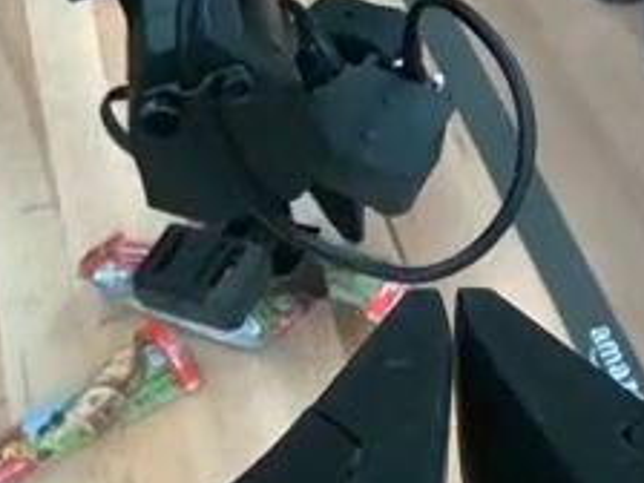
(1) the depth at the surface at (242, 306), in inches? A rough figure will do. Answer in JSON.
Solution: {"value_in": 15}
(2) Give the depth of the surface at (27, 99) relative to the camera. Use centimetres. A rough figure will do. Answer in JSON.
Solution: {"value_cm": 61}
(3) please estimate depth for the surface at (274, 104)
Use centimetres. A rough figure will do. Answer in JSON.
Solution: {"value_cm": 30}
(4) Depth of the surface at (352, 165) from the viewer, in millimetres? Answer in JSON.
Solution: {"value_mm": 366}
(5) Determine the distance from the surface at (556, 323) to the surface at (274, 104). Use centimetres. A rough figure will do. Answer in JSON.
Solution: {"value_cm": 23}
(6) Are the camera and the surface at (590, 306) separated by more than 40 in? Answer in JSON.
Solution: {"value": false}
